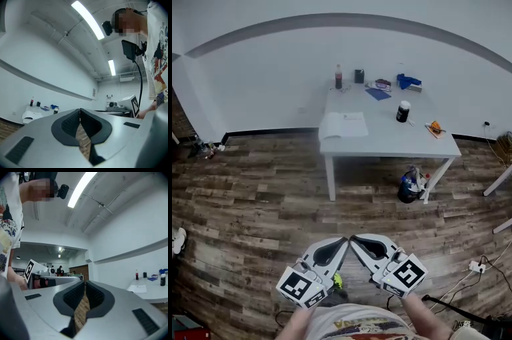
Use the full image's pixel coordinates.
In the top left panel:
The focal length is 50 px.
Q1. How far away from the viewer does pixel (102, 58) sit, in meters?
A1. Close to 2.413 meters.

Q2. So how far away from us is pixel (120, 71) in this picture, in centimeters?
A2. Somewhere near 312.8 centimeters.

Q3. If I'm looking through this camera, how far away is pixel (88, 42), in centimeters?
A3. About 175.9 centimeters.

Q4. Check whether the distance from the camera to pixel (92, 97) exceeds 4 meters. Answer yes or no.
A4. no

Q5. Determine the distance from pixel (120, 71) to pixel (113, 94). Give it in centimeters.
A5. I get 171.8 centimeters.

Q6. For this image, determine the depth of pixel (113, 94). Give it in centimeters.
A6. Close to 346.8 centimeters.

